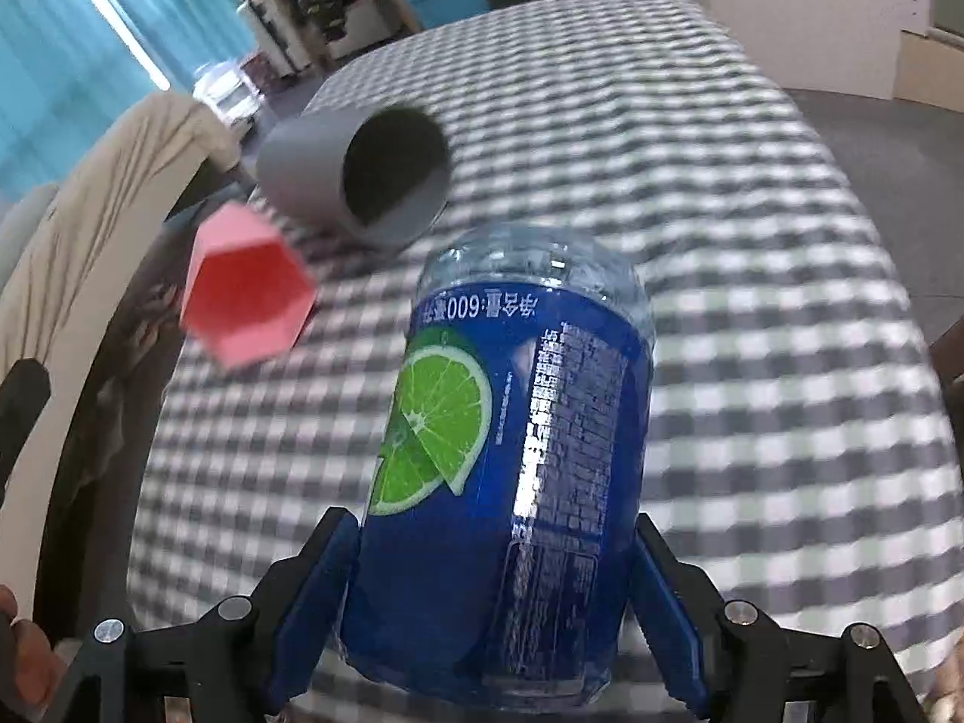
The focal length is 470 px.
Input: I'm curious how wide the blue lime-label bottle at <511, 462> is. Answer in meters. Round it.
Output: I'd say 0.06 meters.
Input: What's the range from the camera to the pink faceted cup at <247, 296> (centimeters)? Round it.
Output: Looks like 20 centimeters.
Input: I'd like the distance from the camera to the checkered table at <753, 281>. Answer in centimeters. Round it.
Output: Roughly 15 centimeters from the viewpoint.
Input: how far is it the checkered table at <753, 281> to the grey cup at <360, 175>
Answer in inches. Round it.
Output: Straight line: 8 inches.
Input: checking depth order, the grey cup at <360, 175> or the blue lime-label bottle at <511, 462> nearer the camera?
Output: The closer one is the blue lime-label bottle.
